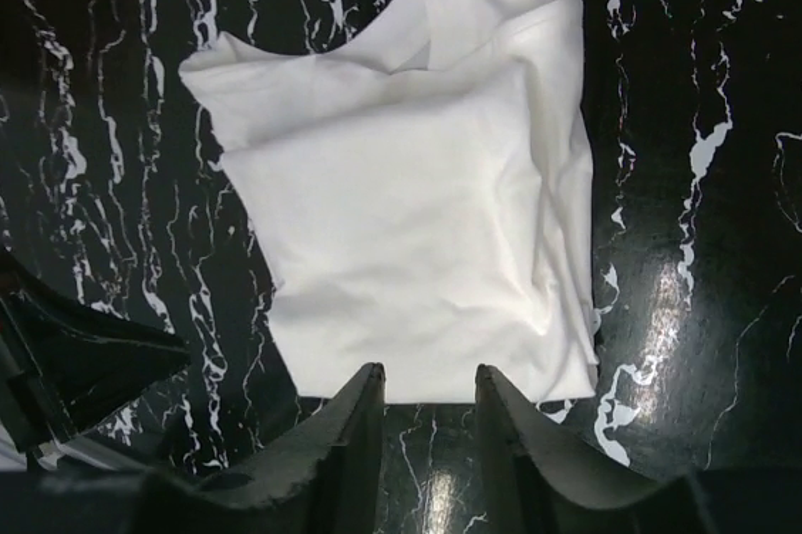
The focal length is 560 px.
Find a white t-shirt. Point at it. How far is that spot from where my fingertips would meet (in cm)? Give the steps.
Where the fingertips would meet: pixel (428, 377), depth ≈ 14.9 cm
White t-shirt: pixel (408, 166), depth ≈ 31.3 cm
Ahead = object depth − fingertip depth = 31.3 − 14.9 = 16.4 cm
Right of the fingertips ≈ -1.3 cm
Down from the fingertips ≈ -9.7 cm
Straight-line distance = √(ahead² + right² + down²) = √(16.4² + (-1.3)² + (-9.7)²) = 19.1 cm
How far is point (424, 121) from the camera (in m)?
0.29
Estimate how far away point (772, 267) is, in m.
0.28
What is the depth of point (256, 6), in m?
0.35
